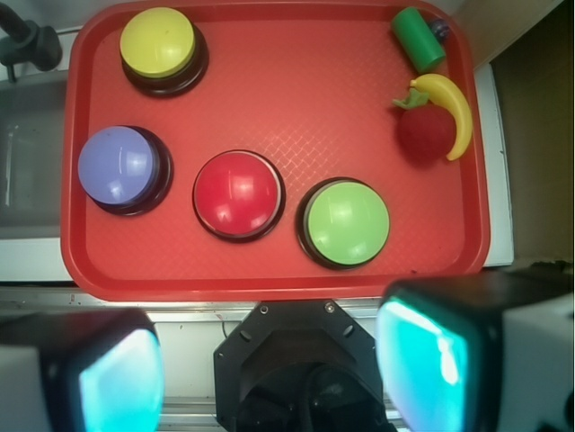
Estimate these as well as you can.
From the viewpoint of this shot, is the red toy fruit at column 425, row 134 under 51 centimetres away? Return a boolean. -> true
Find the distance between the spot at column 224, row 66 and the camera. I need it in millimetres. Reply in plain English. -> Seen from the camera, the spot at column 224, row 66 lies at a depth of 295 millimetres.
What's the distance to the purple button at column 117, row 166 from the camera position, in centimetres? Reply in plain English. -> Relative to the camera, the purple button at column 117, row 166 sits at a depth of 25.2 centimetres.
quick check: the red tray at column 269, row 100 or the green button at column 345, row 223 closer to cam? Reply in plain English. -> Of the red tray at column 269, row 100 and the green button at column 345, row 223, the lower depth value goes to the green button.
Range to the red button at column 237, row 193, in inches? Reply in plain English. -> Measured from the camera, the red button at column 237, row 193 is 9.9 inches away.
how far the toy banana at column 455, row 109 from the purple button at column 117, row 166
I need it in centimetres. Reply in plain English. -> Measured in 3D, the distance from the toy banana at column 455, row 109 to the purple button at column 117, row 166 is 31.1 centimetres.
